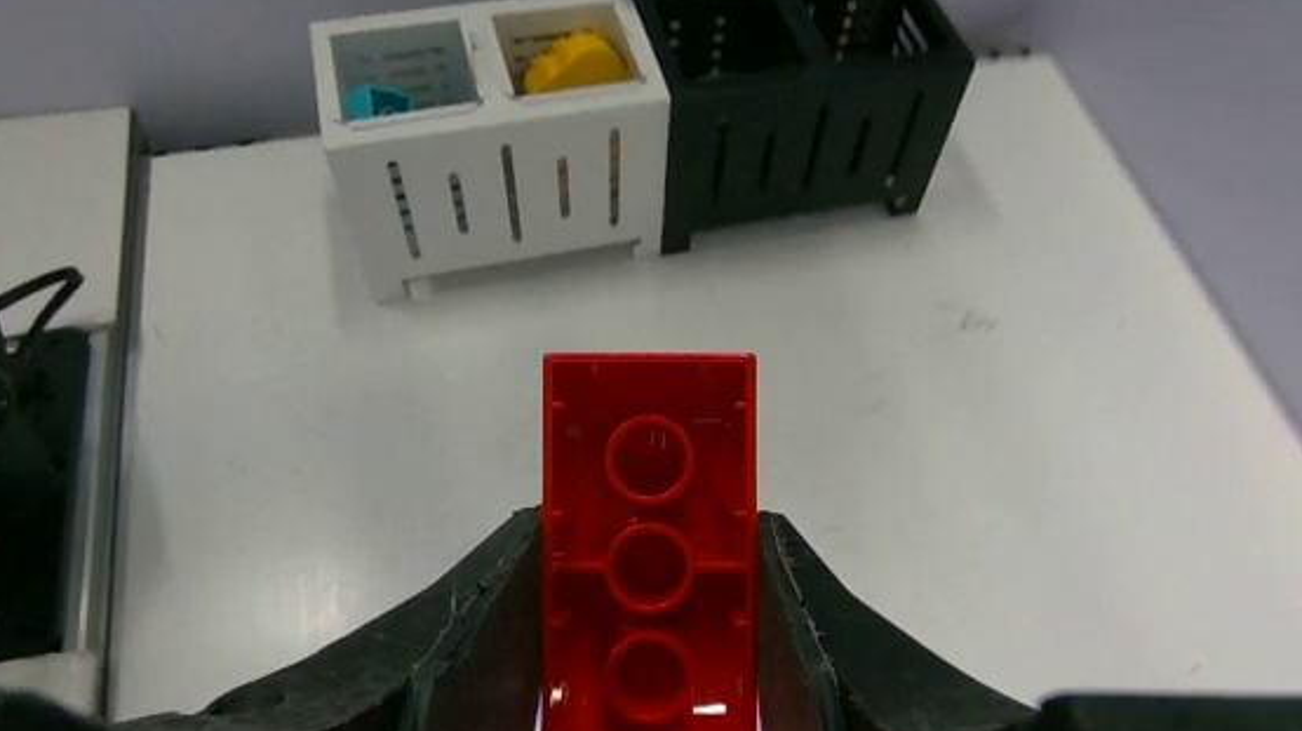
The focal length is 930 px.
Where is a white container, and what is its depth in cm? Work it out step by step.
Pixel: (494, 175)
Opposite edges: (329, 164), (667, 122)
Size in the image = √((667 − 329)² + (164 − 122)²) = 341 px
Actual size ≈ 18.6 cm
Distance from the camera = focal length × actual size / size in the image = 930 × 18.6 / 341 = 50.7 cm
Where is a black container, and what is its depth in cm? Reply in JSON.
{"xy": [819, 83], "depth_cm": 52.9}
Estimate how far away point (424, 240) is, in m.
0.554
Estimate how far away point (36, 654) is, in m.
0.449
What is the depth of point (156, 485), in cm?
51.5
